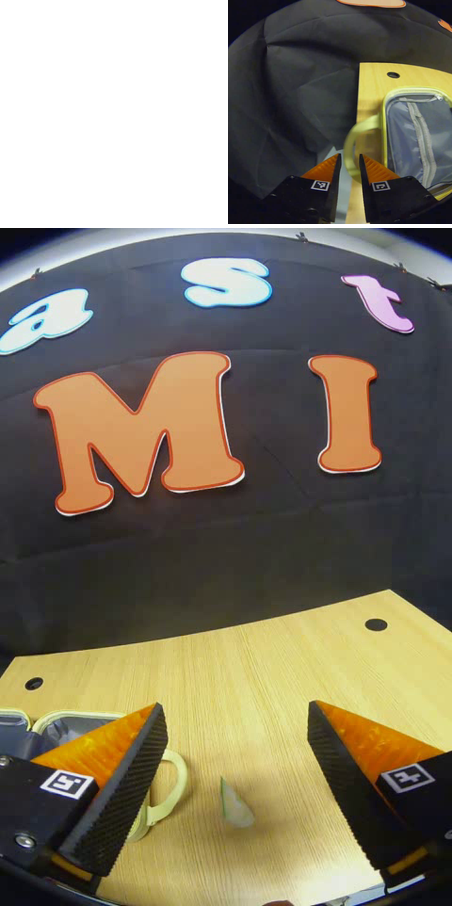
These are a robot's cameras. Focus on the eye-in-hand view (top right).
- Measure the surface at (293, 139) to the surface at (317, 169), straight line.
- Approx. 605 mm.
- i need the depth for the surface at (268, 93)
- Approx. 408 mm.
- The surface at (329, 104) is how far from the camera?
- Approx. 591 mm.
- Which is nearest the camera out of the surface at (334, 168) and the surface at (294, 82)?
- The surface at (334, 168).
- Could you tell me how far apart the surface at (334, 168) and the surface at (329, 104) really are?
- Approx. 512 mm.
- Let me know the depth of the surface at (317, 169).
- Approx. 93 mm.
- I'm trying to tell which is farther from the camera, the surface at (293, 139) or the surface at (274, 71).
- The surface at (293, 139).
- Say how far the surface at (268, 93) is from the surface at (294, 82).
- Approx. 156 mm.
